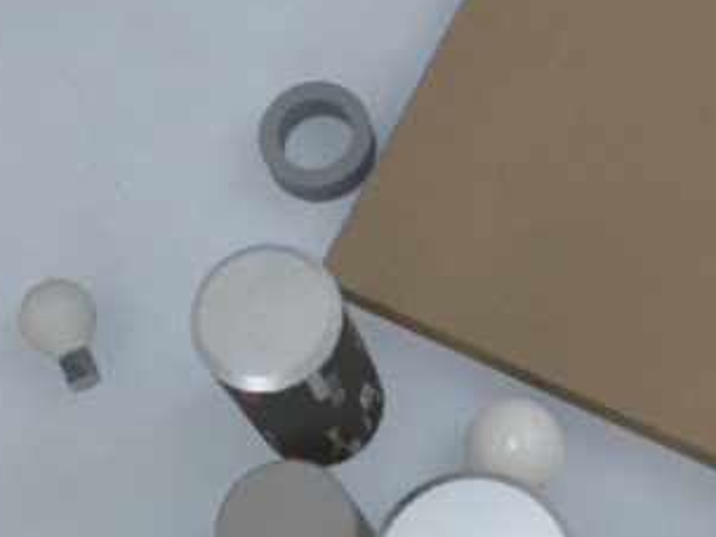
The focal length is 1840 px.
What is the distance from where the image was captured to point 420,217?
754 mm

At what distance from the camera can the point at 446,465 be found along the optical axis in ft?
2.448

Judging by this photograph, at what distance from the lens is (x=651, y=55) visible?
30.05 inches

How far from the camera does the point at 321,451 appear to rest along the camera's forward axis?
721mm

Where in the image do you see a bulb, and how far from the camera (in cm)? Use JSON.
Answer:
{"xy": [62, 328], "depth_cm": 75.6}

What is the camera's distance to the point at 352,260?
2.469ft
